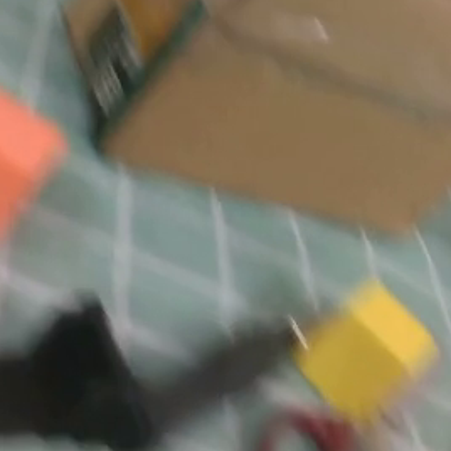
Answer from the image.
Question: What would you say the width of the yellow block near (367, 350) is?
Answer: 4.9 centimeters

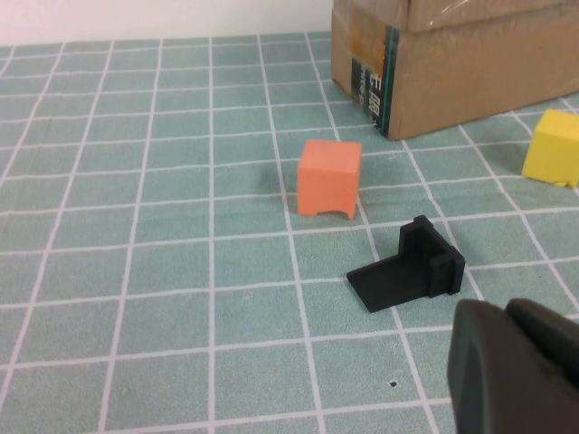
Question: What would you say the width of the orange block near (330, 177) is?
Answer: 3.8 centimeters

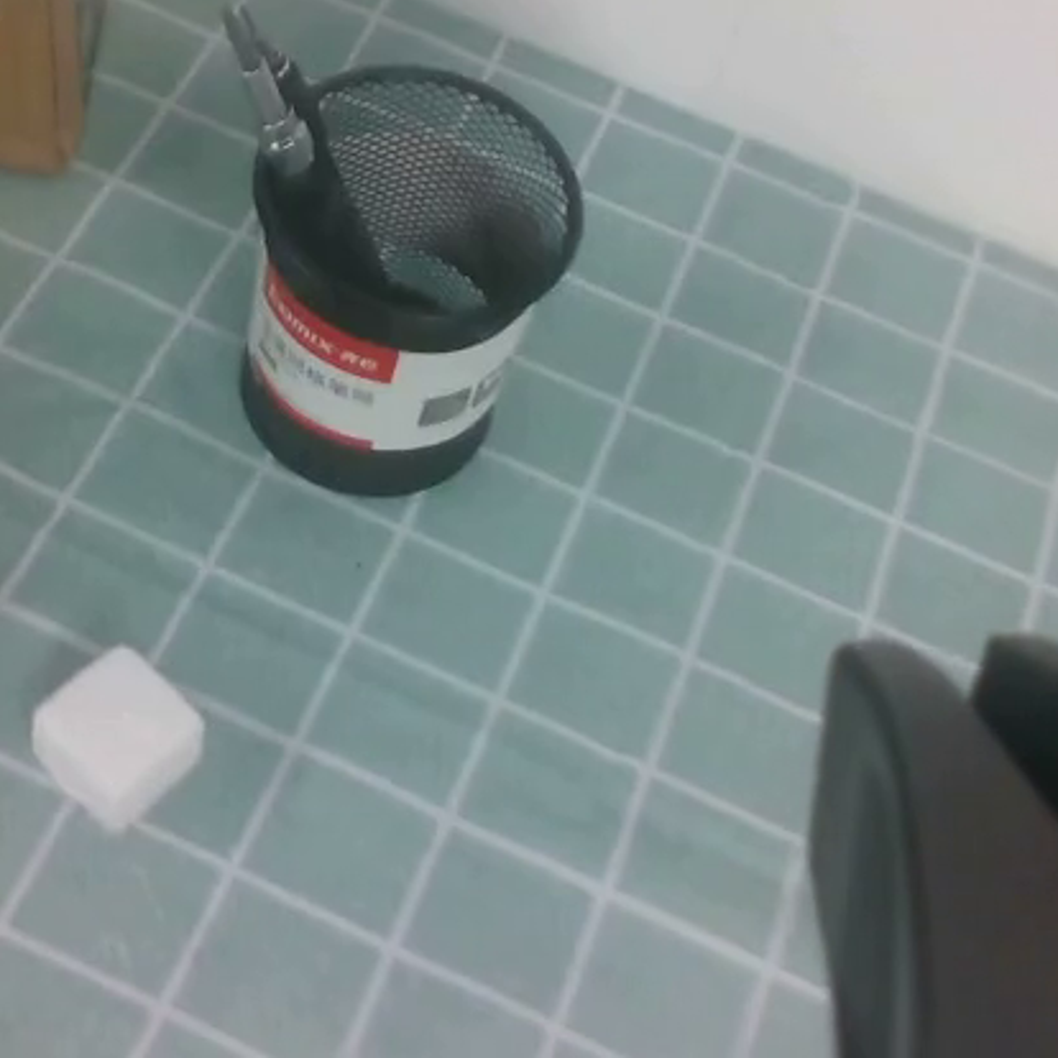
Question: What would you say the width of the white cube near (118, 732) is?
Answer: 4.4 centimeters

